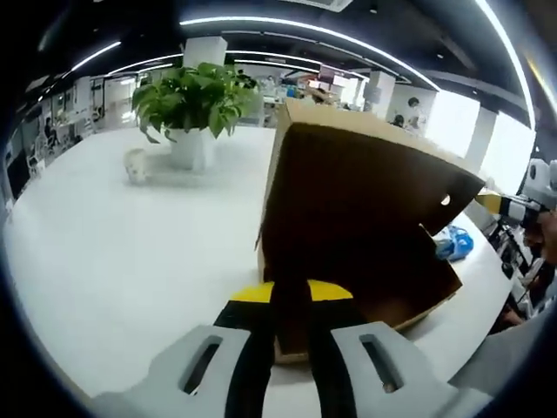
Please report the distance between the lens and pixel (175,215). Report lengths in centimetres. Number only.
32.6
What depth does the camera see pixel (249,259) at in centimetres? Number only.
28.2
Does the gap between the lens and pixel (438,261) exceed 52 centimeters? Write 1 for yes and 0 for no.
0
